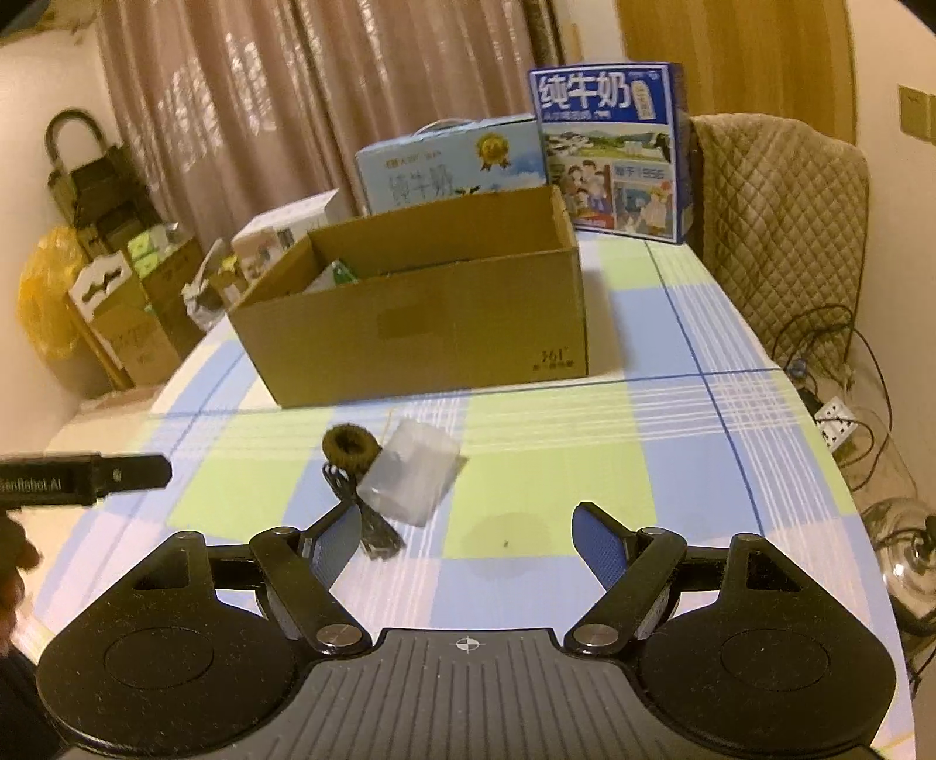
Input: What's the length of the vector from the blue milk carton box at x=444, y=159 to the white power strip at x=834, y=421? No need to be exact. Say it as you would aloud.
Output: Seventy-six centimetres
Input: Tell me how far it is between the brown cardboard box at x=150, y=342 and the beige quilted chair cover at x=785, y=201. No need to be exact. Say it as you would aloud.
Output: One hundred sixty-five centimetres
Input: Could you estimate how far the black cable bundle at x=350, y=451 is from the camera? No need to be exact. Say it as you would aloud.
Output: Thirty-five centimetres
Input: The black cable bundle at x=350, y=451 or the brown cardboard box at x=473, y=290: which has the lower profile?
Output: The black cable bundle
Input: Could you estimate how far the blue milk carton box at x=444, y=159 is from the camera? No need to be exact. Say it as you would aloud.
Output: Fifty-seven centimetres
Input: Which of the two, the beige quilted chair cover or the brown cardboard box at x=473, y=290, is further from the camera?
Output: The beige quilted chair cover
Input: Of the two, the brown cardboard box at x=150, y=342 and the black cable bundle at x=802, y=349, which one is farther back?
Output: The brown cardboard box
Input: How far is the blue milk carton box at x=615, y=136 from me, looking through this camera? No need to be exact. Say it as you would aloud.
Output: Fifty-two centimetres
